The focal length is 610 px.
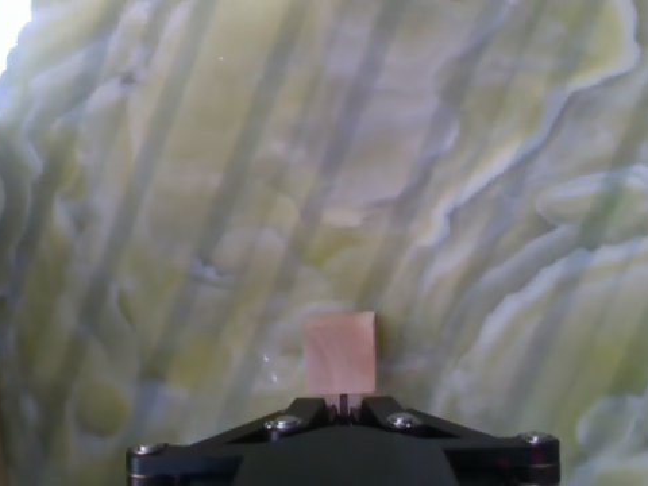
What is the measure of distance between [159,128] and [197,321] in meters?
0.092

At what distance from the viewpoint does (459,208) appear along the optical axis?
273 mm

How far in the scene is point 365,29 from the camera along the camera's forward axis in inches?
10.71

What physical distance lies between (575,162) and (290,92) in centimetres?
13.2

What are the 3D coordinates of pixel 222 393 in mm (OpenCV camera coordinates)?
(-48, 71, 293)

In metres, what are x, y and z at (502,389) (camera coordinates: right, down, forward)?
(0.082, 0.067, 0.277)

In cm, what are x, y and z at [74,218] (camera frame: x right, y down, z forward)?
(-11.7, -1.2, 29.5)

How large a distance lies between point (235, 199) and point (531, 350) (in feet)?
0.501

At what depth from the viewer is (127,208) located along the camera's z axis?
0.292 metres

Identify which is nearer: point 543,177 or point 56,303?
point 543,177

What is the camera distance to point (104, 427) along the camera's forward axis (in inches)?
11.88

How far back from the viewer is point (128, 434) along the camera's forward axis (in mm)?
301

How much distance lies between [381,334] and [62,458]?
16.7 cm

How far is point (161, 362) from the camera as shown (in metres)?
0.296

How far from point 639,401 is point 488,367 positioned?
2.71 inches

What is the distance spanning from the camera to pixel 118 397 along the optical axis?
0.983 feet

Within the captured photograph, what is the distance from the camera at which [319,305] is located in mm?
285

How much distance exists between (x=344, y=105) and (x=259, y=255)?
0.079 metres

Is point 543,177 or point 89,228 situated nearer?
point 543,177

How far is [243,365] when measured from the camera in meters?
0.291

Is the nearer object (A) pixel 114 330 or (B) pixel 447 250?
(B) pixel 447 250
